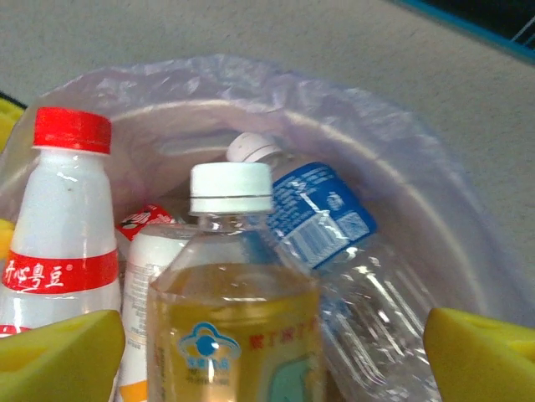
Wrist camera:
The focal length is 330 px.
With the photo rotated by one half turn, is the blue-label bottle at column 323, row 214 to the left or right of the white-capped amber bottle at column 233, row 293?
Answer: left
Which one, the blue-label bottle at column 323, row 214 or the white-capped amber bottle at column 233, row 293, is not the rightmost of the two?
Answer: the white-capped amber bottle
